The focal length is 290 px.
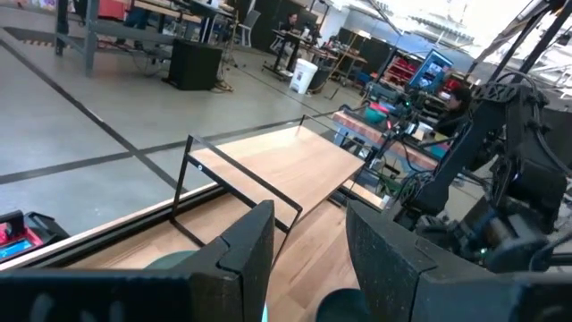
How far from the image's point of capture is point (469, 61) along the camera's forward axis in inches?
180.91

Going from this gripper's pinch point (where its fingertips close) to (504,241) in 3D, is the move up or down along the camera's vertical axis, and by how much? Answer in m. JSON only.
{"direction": "down", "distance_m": 0.081}

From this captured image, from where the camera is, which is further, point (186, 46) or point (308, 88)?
point (308, 88)

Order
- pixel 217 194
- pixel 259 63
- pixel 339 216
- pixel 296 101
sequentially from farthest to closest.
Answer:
pixel 259 63 → pixel 296 101 → pixel 339 216 → pixel 217 194

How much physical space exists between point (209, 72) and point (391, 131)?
295.1cm

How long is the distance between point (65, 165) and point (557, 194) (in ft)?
7.45

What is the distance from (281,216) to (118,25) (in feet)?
11.76

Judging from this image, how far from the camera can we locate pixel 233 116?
11.825 ft

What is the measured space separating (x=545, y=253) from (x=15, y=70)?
12.203 feet

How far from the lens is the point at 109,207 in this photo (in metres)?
1.64

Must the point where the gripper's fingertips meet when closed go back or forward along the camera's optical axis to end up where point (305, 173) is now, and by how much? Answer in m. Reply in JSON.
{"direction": "forward", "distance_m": 0.429}

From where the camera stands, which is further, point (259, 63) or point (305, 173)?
point (259, 63)

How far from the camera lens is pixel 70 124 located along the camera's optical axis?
2200mm

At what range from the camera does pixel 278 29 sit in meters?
5.29

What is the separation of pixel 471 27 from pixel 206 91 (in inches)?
162.93

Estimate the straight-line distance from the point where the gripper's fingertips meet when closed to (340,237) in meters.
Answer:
0.59

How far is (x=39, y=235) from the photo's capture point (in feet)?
2.92

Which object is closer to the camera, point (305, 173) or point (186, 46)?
point (305, 173)

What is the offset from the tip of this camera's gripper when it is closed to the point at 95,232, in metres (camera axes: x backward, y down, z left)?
(-0.309, 0.082, 0.292)

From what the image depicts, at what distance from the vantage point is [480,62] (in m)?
4.42

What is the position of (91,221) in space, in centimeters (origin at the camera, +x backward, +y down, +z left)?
(-151.3, 30.7, 103.7)

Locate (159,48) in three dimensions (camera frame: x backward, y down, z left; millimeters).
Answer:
(-3778, -1504, 1688)

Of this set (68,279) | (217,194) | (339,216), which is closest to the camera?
(68,279)

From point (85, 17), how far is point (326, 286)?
3718mm

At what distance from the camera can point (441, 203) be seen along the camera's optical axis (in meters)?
0.68

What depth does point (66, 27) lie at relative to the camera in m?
3.14

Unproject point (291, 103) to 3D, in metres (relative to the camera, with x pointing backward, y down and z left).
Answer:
(-5.028, -1.038, -0.068)
